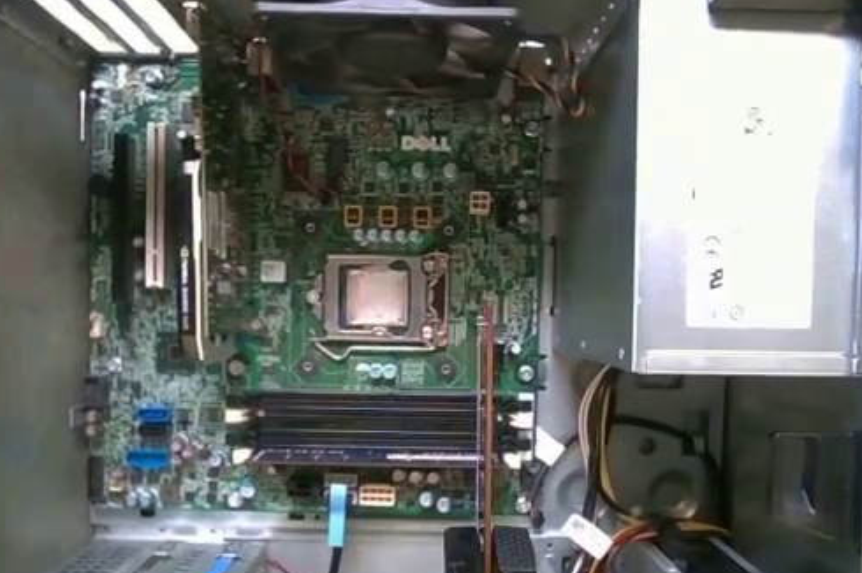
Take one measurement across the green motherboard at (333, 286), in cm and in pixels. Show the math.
Actual span ≈ 24.3 cm
Edge pixels: (91, 278), (538, 294)
Span in the image = √((538 − 91)² + (294 − 278)²) = 447 px
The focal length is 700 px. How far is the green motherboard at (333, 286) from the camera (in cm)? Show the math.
Distance = focal length × actual span / span in the image = 700 × 24.3 / 447 = 38.1 cm
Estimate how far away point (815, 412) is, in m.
0.275
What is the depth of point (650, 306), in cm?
23.5
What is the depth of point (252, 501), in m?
0.381
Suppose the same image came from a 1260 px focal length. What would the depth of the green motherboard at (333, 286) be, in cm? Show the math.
Distance = focal length × actual span / span in the image = 1260 × 24.3 / 447 = 68.5 cm
